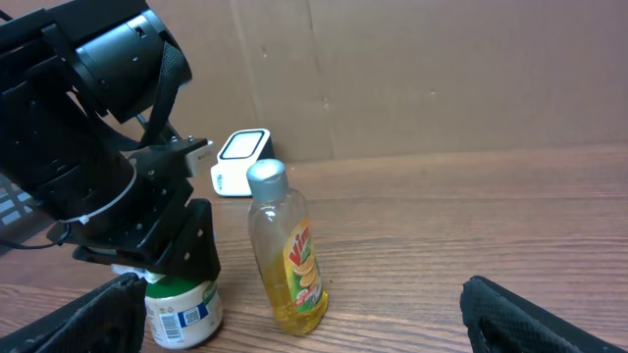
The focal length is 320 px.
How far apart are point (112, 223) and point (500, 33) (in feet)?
1.844

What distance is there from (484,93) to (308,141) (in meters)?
0.326

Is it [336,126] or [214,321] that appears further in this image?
[336,126]

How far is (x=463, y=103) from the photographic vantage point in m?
0.541

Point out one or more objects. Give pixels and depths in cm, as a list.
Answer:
- bottle (286, 256): 26.1 cm
- barcode label (170, 327): 27.2 cm

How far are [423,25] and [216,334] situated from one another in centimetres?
52.0

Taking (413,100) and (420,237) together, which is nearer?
(420,237)

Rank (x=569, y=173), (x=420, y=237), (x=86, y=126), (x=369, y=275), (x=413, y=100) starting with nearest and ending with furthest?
1. (x=86, y=126)
2. (x=369, y=275)
3. (x=420, y=237)
4. (x=569, y=173)
5. (x=413, y=100)

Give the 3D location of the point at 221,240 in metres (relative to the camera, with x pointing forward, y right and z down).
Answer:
(0.460, -0.130, 0.095)

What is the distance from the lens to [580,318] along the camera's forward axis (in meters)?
0.260

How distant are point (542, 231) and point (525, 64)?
28.3cm

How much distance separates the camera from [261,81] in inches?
24.45

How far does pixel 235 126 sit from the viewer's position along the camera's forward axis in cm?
68.1

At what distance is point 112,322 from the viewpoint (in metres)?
0.079

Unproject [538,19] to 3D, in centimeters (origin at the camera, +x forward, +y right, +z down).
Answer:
(46.3, 33.4, -23.0)

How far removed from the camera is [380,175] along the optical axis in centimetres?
55.2

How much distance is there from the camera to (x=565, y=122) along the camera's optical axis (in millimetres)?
512

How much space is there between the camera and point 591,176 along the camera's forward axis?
0.436m
